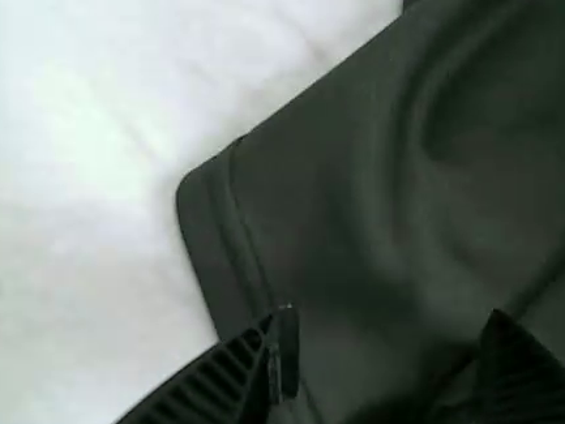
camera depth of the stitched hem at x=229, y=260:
0.164 metres
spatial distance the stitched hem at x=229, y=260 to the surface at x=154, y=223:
0.024 metres
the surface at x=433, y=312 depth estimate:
0.154 metres
